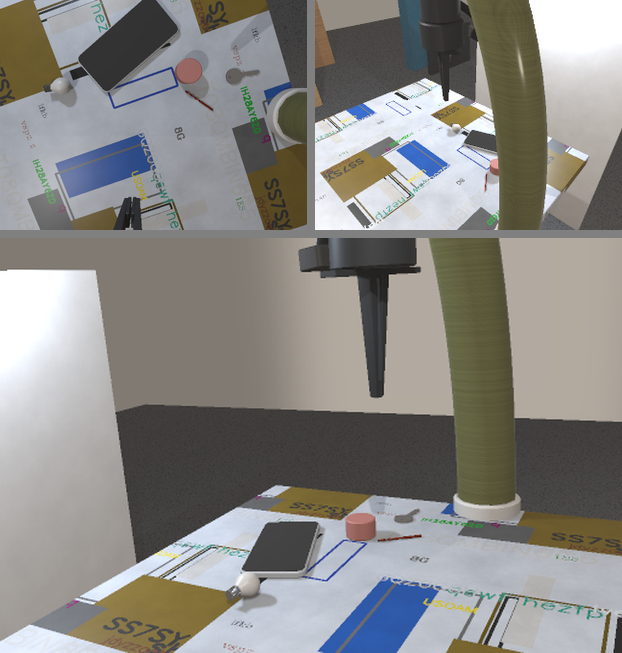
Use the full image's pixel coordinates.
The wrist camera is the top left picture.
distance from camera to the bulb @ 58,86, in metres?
0.295 metres
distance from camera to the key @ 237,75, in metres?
0.325 metres
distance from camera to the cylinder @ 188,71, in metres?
0.300 metres
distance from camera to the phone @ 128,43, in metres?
0.308 metres
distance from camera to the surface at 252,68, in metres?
0.328 metres
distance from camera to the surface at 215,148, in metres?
0.344 metres
